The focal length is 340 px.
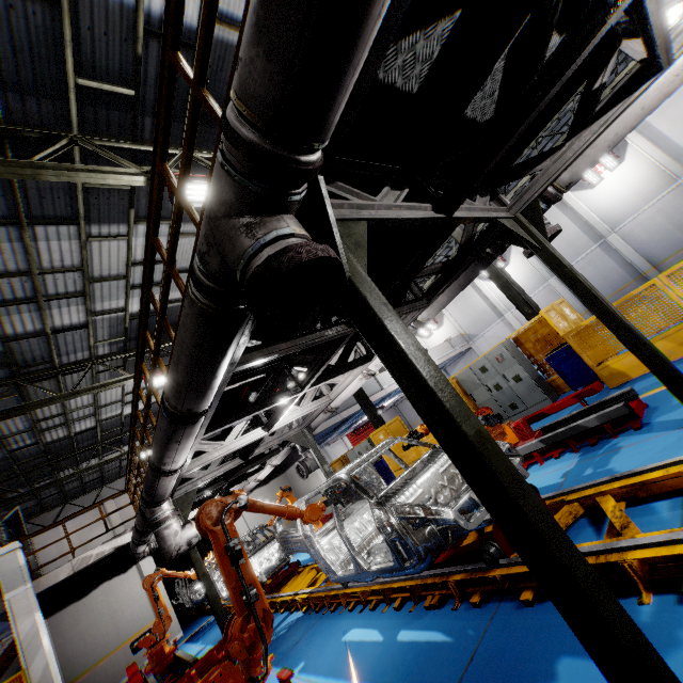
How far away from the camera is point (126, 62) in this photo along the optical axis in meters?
5.69

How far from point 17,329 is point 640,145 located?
94.9 feet

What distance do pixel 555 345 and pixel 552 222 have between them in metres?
17.2

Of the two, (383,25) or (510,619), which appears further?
(510,619)

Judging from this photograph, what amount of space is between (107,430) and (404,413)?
27540 millimetres

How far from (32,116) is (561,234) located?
26.4 m

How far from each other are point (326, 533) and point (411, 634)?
10.8ft

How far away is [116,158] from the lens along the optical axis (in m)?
6.23

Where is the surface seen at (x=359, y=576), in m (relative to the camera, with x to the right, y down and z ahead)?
(0.25, 3.36, 4.87)

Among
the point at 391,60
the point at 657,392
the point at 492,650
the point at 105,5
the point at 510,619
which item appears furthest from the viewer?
the point at 657,392

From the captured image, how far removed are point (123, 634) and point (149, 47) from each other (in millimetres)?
18242

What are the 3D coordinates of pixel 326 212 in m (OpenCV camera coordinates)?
(-0.09, -0.77, 2.04)

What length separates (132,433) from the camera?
341 inches

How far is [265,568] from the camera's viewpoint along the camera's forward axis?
32.9ft

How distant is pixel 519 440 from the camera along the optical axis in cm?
651

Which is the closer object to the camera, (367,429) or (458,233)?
(458,233)

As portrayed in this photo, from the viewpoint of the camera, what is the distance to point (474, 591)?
3701 mm

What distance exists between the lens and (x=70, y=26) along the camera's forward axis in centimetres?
501

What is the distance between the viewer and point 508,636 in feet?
9.62

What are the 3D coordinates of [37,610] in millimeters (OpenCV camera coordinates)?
(-8696, 7718, 9781)

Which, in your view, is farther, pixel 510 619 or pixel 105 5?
pixel 105 5

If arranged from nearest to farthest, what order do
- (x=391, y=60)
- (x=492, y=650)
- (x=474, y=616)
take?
(x=391, y=60), (x=492, y=650), (x=474, y=616)

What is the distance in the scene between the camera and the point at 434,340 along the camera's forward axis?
31.9m
